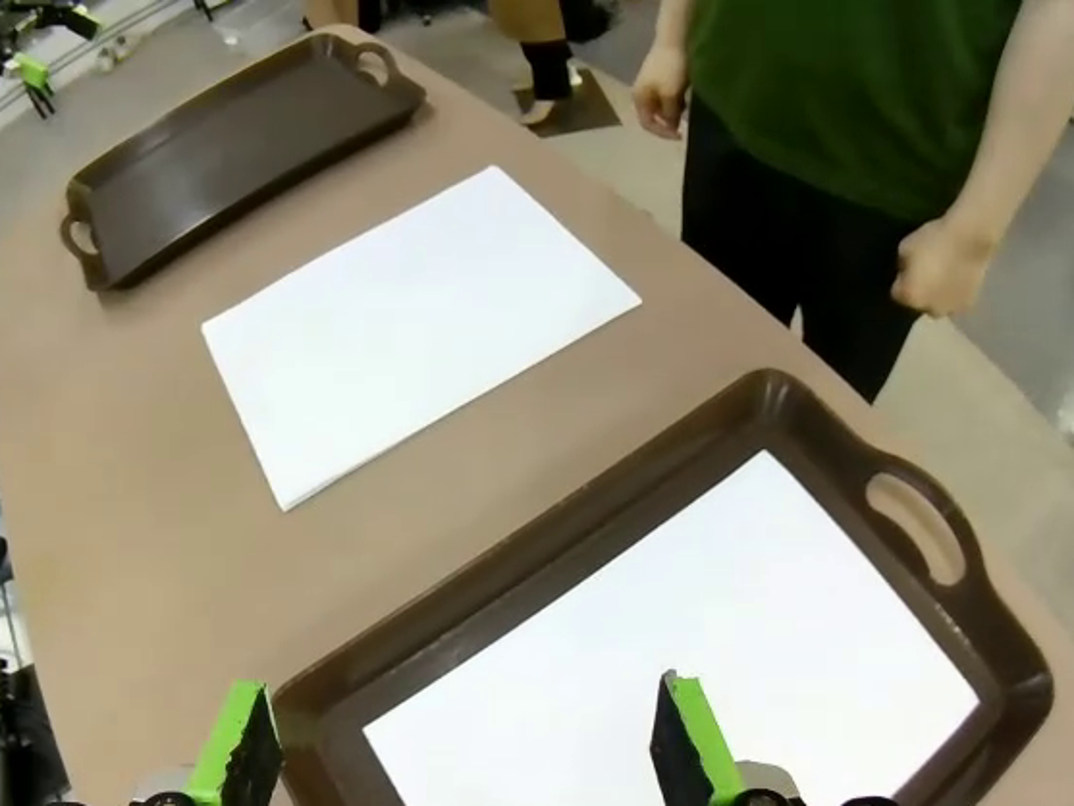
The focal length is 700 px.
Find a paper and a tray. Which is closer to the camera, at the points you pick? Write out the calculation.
Paper: pixel (429, 309), depth: about 52.1 cm
Tray: pixel (309, 105), depth: about 70.8 cm
Comparison: 52.1 < 70.8
Answer: paper
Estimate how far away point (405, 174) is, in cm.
61.1
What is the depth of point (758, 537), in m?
0.38
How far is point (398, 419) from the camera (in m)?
0.48
